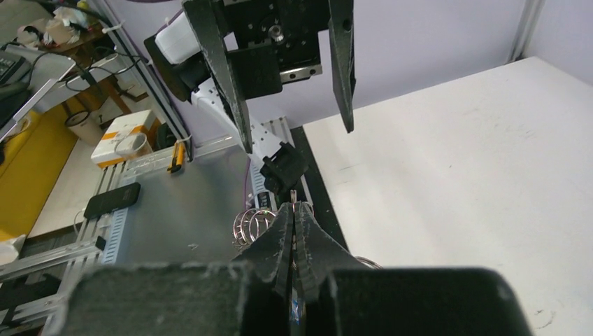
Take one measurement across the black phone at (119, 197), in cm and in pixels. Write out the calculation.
Real size ≈ 16.0 cm
Edge pixels: (84, 210), (139, 191)
Size in pixels = sqrt((139 - 84)^2 + (210 - 191)^2) = 58 px
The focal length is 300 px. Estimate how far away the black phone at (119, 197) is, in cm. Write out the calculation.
Distance = focal length * real size / size in pixels = 300 * 16.0 / 58 = 82.8 cm
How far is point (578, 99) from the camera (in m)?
0.702
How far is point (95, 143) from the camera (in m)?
2.491
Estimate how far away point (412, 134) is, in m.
0.742
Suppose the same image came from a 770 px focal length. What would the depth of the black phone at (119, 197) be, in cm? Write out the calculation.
Distance = focal length * real size / size in pixels = 770 * 16.0 / 58 = 212.4 cm
